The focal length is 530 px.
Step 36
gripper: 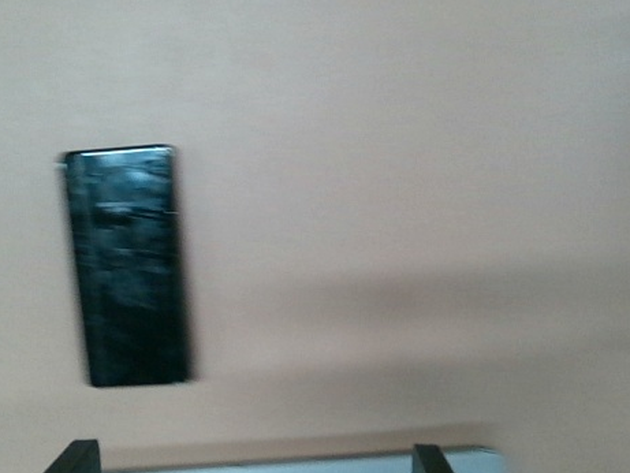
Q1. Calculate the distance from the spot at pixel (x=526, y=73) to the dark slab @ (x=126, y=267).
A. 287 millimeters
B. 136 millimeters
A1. A

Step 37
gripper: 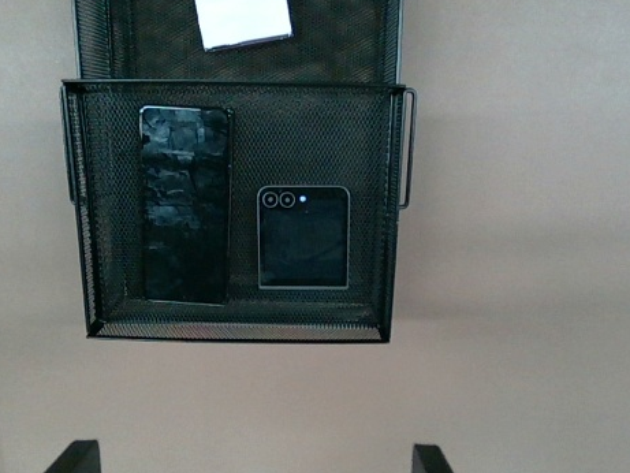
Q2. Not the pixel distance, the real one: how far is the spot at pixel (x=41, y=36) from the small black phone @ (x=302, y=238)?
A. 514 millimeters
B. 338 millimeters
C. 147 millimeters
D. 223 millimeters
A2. B

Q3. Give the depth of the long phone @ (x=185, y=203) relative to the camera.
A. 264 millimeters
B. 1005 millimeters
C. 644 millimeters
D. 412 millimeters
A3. D

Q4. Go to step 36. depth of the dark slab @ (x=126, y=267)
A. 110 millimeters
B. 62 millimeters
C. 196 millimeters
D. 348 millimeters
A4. D

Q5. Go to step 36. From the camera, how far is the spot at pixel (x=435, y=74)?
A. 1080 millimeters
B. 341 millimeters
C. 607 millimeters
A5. B

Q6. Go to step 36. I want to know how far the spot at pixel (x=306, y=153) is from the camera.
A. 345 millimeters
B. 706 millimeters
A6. A

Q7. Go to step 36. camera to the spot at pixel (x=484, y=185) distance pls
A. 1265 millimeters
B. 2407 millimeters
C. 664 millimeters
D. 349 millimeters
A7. D

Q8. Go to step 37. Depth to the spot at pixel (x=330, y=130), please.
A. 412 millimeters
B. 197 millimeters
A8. A

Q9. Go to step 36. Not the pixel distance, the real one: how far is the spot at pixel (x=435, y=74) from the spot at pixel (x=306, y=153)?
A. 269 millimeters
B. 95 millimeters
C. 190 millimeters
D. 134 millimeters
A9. B

